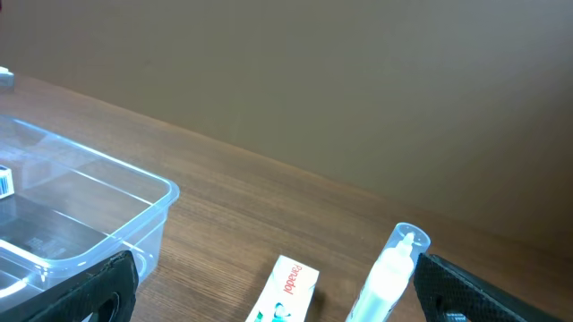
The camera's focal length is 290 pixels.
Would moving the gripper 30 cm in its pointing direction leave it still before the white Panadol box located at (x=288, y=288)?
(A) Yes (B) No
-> (B)
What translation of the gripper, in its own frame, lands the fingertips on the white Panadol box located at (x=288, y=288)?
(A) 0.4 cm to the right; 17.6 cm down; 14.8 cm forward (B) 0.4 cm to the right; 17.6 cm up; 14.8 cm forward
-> (A)
